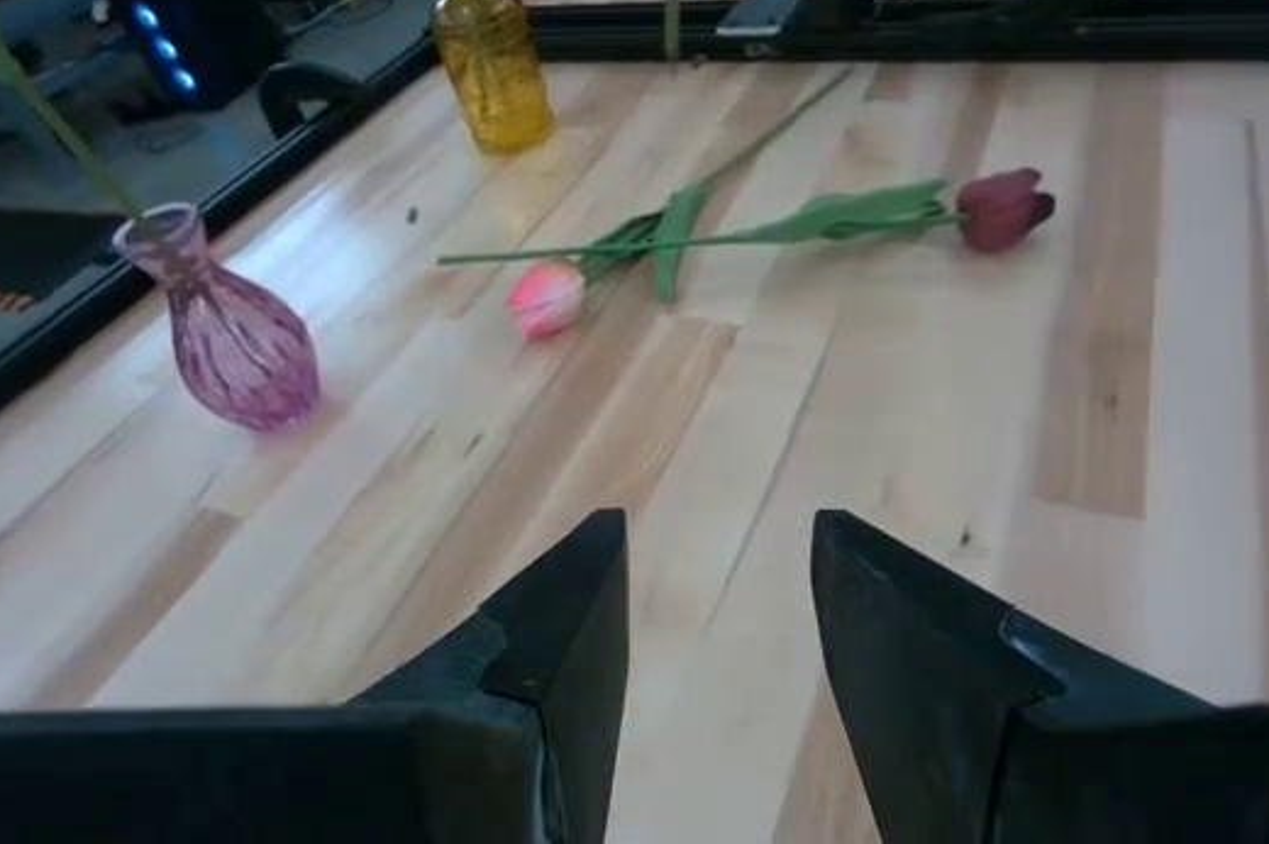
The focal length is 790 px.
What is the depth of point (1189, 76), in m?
0.475
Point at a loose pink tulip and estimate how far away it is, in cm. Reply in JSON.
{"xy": [547, 296], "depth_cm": 39.6}
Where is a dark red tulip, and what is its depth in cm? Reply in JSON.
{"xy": [1001, 206], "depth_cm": 38.0}
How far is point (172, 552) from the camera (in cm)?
35.7
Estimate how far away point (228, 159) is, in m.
2.878
